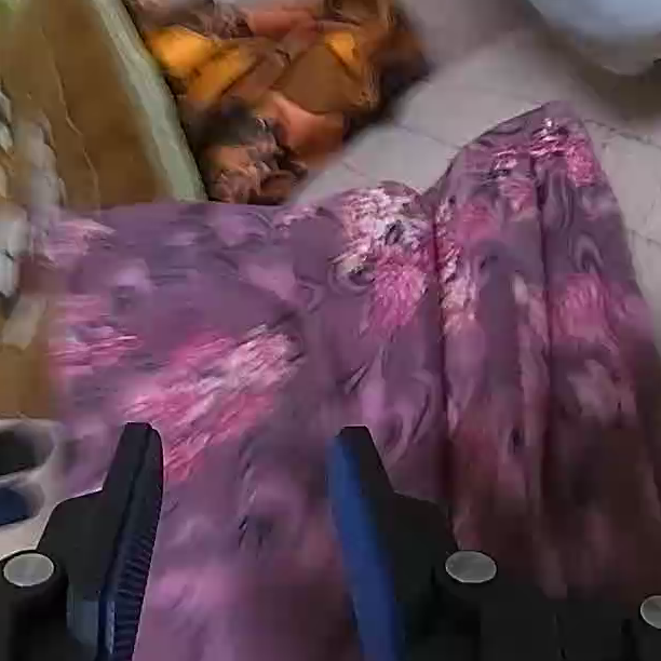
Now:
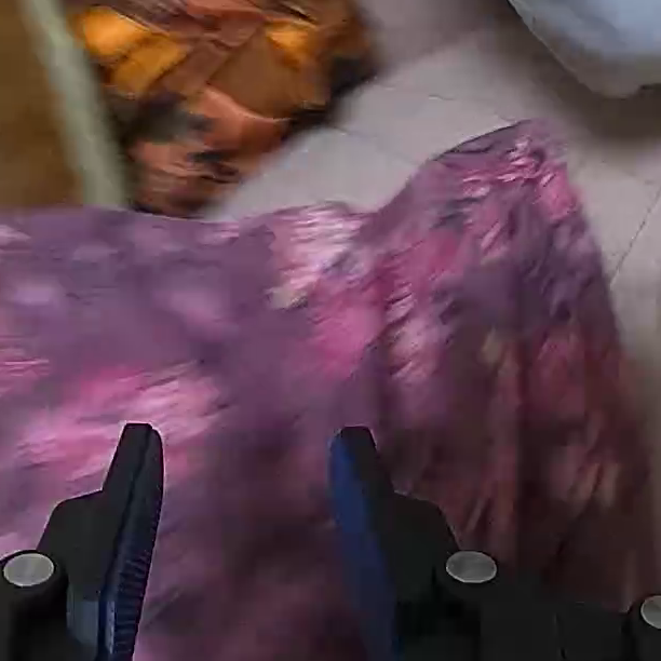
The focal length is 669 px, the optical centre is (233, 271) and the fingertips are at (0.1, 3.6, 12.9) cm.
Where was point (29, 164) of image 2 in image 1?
[111, 171]
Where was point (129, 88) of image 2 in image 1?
[200, 99]
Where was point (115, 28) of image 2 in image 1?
[184, 45]
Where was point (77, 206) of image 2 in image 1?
[159, 201]
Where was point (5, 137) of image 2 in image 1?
[87, 148]
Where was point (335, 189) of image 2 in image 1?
[391, 173]
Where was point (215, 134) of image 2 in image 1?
[282, 136]
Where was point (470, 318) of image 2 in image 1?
[502, 266]
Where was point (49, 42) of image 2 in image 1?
[122, 61]
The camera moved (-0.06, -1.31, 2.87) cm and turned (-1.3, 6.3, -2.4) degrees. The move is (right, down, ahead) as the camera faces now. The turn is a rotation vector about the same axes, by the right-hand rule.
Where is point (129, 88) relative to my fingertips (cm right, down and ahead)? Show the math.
Match in image 1: (200, 99)
Lens distortion: too large to triangulate
Estimated depth: about 31.8 cm
Right of the camera: about -5.2 cm
Down from the camera: about -9.0 cm
Offset = (right, down, depth) - fingertips = (-5.2, -9.0, 31.8) - (0.1, 3.6, 12.9) = (-5.3, -12.6, 18.9) cm
Between the fingers? no
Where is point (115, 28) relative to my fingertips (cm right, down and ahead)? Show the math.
Match in image 1: (184, 45)
Lens distortion: too large to triangulate
Estimated depth: about 32.2 cm
Right of the camera: about -6.1 cm
Down from the camera: about -12.4 cm
Offset = (right, down, depth) - fingertips = (-6.1, -12.4, 32.2) - (0.1, 3.6, 12.9) = (-6.2, -16.0, 19.3) cm
Between the fingers? no
